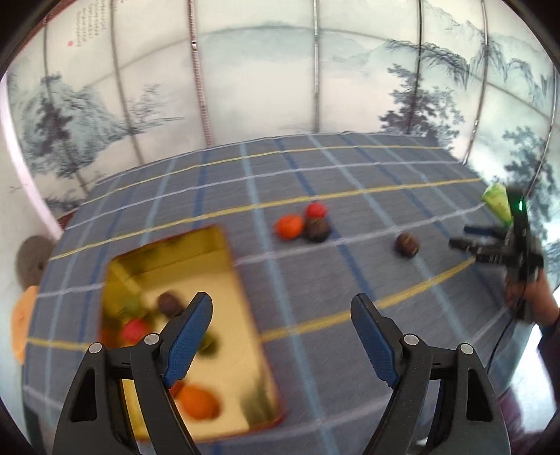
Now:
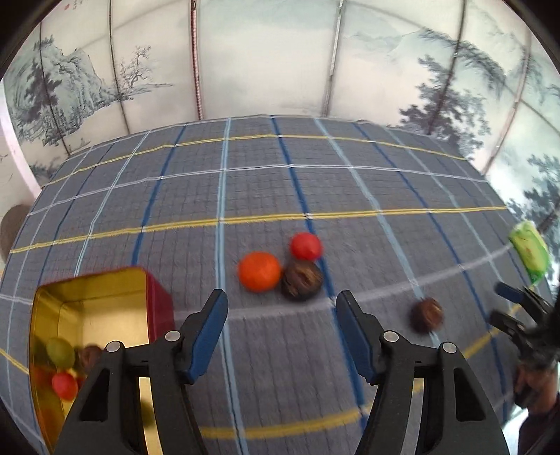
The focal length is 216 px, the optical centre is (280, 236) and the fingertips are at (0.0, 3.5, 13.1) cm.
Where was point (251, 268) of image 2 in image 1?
[284, 222]
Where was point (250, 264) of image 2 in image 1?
[283, 221]
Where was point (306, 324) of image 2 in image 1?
[324, 254]
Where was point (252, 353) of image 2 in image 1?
[292, 275]
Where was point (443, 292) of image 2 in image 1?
[418, 234]
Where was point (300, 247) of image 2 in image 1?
[314, 210]
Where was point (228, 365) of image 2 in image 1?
[277, 284]
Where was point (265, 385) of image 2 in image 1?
[303, 292]
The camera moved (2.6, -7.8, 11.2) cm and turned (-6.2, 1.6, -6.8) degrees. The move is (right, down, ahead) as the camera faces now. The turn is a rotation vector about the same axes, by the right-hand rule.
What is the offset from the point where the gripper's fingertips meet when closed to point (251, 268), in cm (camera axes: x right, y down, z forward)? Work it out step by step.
In image 1: (284, 222)
Lens distortion: small
Corrected for the turn = (284, 222) rotated by (6.2, -1.6, 6.8) degrees = (281, 199)
Disparity in y = 199 - 268 = -69 px
Pixels from centre = 199 - 236 = -37 px
Depth = (focal length · move down - pixels from centre · move ahead) / disparity = (216 · (-7.8) - (-37) · 11.2) / (-69) = (-1684.8 - (-414.4)) / (-69) = -1270.4 / (-69) = 18.4 cm
Right of the camera = (x - centre x) · depth / focal length = (251 - 280) · 18.4 / 216 = -2.5 cm
Down from the camera = (y - centre y) · depth / focal length = (268 - 236) · 18.4 / 216 = 2.7 cm
Offset = (right, down, depth) - fingertips = (-2.5, 2.7, 18.4) - (0.0, 3.5, 13.1) = (-2.5, -0.8, 5.3) cm
Would closing now pinch that exact spot? no
